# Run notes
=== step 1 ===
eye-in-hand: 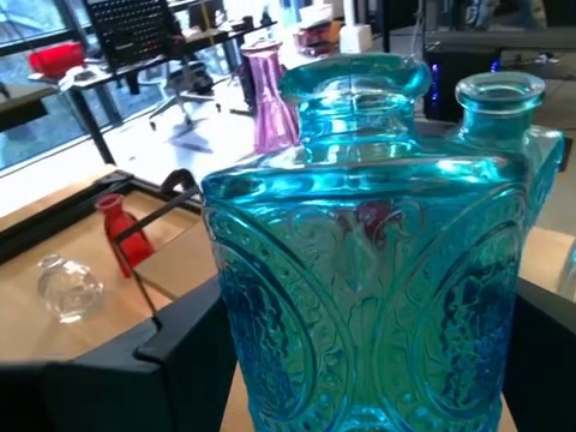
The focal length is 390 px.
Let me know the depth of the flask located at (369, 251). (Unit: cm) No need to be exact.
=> About 6 cm
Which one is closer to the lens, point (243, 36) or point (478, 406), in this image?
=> Point (478, 406)
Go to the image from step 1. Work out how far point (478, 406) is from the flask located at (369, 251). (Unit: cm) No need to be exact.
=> About 4 cm
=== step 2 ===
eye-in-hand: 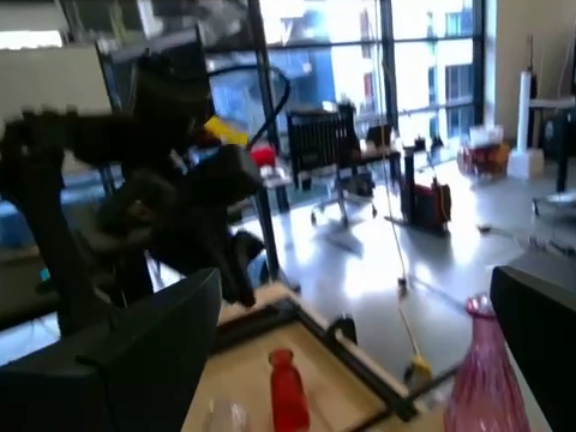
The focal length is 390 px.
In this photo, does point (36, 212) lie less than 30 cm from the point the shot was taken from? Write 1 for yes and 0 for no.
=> 0
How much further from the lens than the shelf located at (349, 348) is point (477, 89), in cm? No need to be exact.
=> About 424 cm
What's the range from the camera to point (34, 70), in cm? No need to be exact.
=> About 288 cm
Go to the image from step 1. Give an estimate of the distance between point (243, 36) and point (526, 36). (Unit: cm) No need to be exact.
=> About 198 cm
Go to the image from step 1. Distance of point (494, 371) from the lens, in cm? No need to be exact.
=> About 7 cm
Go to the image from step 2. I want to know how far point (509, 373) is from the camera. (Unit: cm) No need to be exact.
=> About 29 cm
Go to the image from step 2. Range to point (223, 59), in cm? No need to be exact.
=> About 372 cm
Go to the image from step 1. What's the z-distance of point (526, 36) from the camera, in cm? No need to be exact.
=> About 247 cm
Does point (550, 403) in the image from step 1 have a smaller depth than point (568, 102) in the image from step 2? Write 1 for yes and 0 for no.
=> 1
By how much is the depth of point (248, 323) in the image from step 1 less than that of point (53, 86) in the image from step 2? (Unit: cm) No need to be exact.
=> 286 cm
